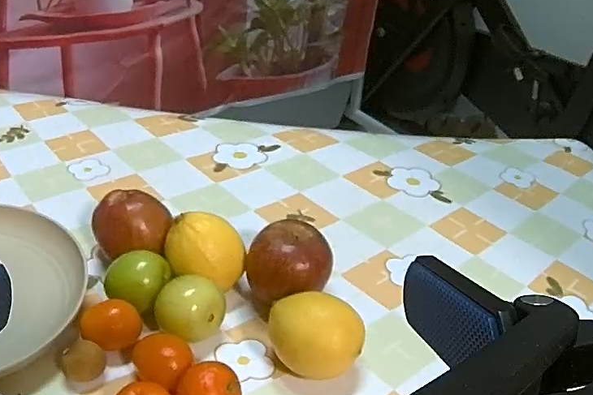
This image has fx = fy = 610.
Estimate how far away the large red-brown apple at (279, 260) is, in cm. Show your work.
Physical size ≈ 6.2 cm
Opposite edges: (245, 270), (330, 247)
Apparent size = √((330 − 245)² + (270 − 247)²) = 88 px
Depth = focal length × physical size / apparent size = 610 × 6.2 / 88 = 43.0 cm
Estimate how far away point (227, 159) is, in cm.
62.6
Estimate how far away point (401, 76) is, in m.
1.574
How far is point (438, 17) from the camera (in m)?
1.395
